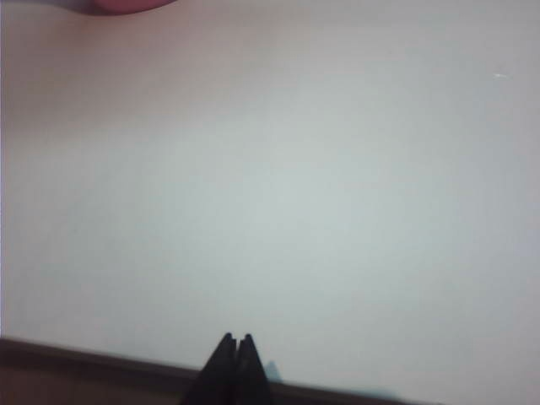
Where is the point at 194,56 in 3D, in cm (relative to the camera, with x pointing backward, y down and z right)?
(-25.6, -9.7, -5.3)

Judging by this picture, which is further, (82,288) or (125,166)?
(125,166)

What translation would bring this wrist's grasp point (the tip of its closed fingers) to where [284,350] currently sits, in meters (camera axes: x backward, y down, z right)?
(-0.051, 0.020, 0.013)

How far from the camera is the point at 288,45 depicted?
0.252 m

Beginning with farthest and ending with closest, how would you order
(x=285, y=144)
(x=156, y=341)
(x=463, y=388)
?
1. (x=285, y=144)
2. (x=156, y=341)
3. (x=463, y=388)

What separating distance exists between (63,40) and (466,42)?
0.277 meters

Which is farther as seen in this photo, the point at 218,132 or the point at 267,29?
the point at 267,29

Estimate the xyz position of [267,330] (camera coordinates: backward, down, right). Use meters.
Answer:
(-0.152, 0.051, -0.003)

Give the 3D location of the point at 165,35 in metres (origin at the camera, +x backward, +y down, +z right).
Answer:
(-0.273, -0.117, -0.077)

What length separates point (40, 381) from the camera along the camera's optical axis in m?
0.149

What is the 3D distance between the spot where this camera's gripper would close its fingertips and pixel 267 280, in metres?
0.067

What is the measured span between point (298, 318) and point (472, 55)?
187 millimetres

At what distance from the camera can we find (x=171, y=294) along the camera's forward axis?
164mm

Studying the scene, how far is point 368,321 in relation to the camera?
0.149 metres

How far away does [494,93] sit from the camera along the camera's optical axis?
0.209m

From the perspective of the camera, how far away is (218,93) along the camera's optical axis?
233 mm

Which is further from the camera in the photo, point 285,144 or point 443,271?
point 285,144

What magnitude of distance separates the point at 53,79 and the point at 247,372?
25.4 centimetres

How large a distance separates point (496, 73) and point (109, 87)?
0.764ft

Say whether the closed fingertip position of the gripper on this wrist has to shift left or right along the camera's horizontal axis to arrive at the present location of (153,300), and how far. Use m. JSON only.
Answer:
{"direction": "left", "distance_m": 0.042}

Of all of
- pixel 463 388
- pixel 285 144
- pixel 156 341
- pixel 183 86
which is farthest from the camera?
pixel 183 86

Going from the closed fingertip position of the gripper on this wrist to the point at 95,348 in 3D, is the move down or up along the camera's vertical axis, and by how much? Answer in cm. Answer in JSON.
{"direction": "down", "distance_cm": 2.2}

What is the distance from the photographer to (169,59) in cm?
25.7

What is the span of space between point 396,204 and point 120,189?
13.8 centimetres

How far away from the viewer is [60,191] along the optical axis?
0.202 m

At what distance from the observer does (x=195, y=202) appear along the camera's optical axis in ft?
0.622

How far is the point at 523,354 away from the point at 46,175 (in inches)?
9.24
